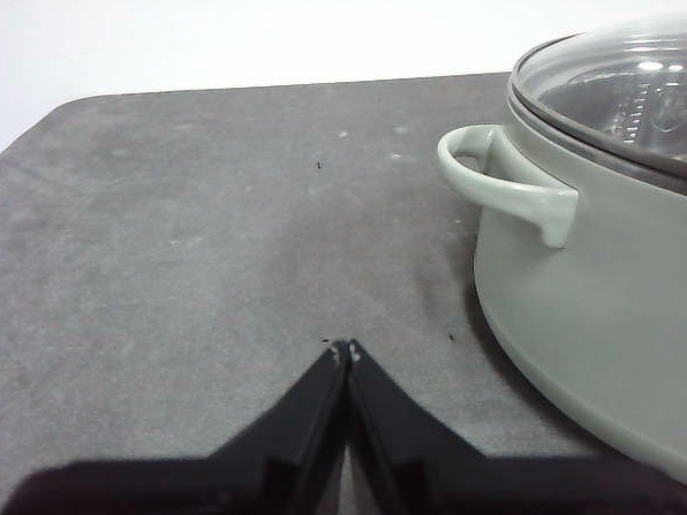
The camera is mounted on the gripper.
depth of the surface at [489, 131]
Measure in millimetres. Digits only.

240

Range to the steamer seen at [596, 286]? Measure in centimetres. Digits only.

19.8

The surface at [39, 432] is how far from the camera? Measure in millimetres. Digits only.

263

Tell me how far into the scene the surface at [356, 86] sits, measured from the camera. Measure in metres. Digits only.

0.710

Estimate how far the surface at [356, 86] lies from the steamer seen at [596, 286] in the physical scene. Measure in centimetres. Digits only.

57.2

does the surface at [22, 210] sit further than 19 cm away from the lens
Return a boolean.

true

